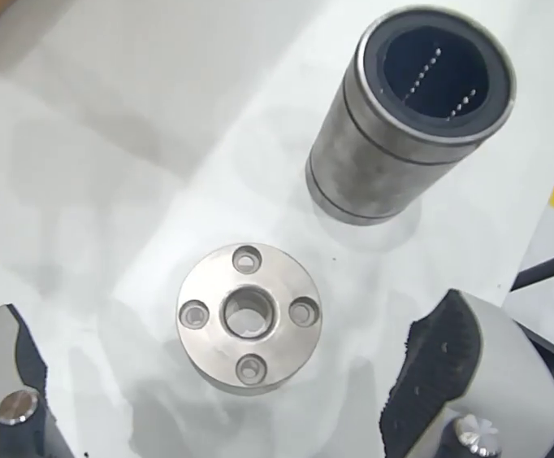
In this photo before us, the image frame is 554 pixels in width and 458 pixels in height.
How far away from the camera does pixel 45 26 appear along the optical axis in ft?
0.68

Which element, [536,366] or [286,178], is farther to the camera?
[286,178]

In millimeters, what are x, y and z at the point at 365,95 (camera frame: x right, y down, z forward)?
(26, -40, 126)

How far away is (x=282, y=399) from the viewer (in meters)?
0.15

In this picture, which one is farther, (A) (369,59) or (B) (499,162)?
(B) (499,162)

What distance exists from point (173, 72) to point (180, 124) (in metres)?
0.03

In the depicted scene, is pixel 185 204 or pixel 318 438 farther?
pixel 185 204

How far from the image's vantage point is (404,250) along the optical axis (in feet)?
0.61

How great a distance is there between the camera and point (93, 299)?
0.16 meters

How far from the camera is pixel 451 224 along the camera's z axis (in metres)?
0.19

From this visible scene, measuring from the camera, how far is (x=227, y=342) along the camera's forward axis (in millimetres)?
137

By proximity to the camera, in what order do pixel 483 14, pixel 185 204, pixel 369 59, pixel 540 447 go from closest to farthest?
pixel 540 447 → pixel 369 59 → pixel 185 204 → pixel 483 14

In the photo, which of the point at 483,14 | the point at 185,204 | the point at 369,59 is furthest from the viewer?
the point at 483,14

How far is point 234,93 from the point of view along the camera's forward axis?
0.21 metres

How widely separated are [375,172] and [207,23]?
5.37 inches

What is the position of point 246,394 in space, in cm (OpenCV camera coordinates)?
(-1.3, 6.7, 15.0)

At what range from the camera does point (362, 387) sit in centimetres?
16.2

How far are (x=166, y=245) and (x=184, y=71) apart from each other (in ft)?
0.31

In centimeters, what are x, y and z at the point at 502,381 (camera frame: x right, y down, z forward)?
(4.2, 2.8, 7.2)

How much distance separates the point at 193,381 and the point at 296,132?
0.13 m

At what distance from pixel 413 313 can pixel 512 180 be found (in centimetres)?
8.8

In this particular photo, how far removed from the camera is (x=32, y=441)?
0.06 meters

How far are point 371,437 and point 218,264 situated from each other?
96mm
